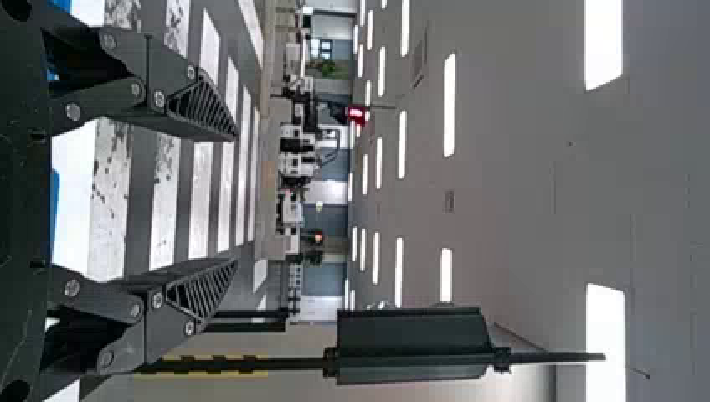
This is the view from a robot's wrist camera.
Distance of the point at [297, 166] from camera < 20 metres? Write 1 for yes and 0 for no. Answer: 1
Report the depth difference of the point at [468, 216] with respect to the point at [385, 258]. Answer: -3.55 metres
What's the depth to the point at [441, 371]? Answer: 1.56 metres
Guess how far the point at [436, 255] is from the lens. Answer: 4.63 metres
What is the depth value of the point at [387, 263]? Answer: 7.16 metres
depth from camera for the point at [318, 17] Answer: 9.80 metres
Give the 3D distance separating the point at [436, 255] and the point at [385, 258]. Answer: 2.75 metres
